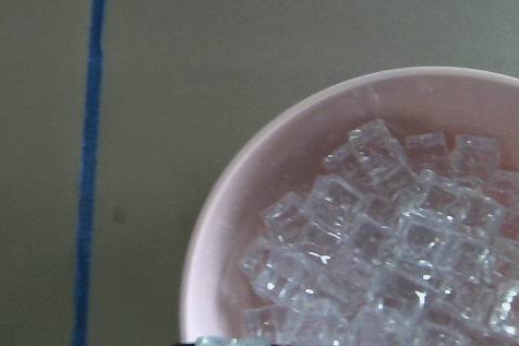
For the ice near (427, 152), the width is 0.02 meters.
